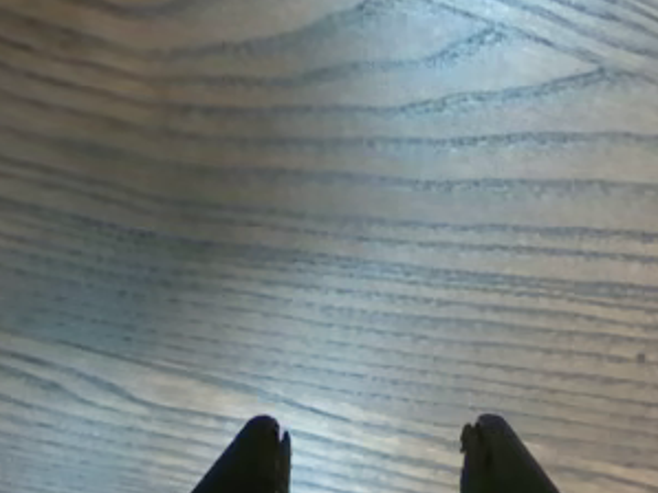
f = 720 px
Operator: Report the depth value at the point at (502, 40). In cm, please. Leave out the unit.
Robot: 18.5
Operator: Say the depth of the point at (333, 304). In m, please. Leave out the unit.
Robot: 0.212
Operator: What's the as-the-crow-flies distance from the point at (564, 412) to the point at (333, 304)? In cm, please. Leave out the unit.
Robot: 8.6
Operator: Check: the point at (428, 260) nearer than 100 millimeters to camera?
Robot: nope
